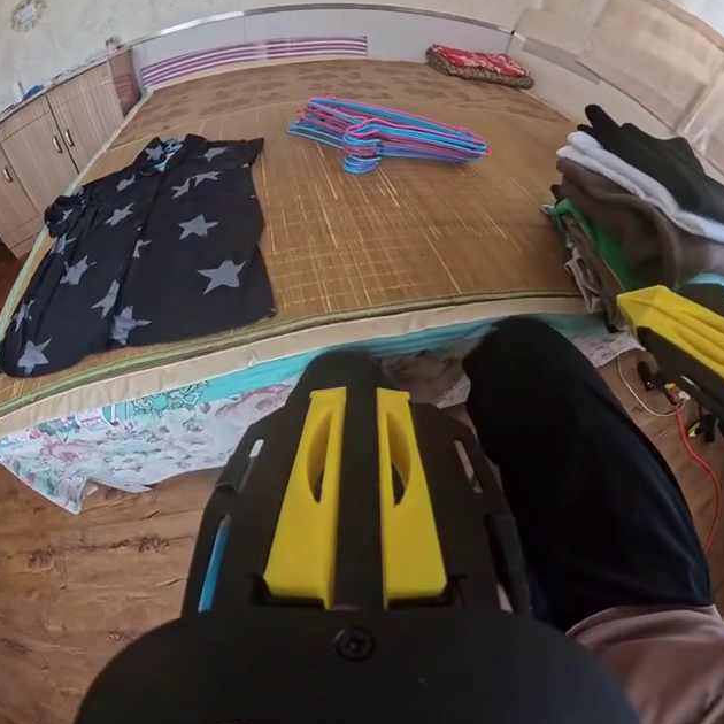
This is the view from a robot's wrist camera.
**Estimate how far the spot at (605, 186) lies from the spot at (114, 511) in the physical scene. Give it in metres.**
1.743m

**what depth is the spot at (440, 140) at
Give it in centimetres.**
78.8cm

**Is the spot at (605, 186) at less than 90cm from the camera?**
yes

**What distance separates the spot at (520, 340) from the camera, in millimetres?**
480mm

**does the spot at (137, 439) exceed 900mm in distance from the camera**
no

